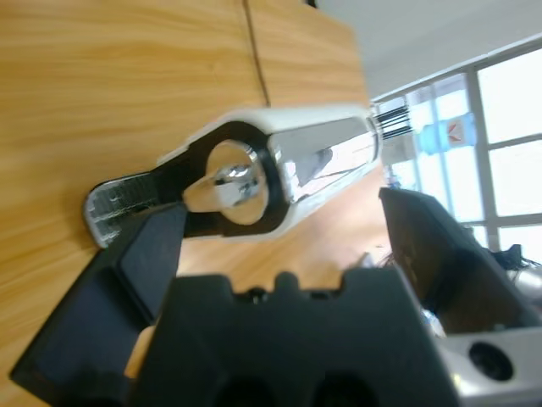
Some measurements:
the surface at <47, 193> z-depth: 23.8 cm
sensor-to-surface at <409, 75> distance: 213.0 cm
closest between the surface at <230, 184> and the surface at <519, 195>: The surface at <230, 184>
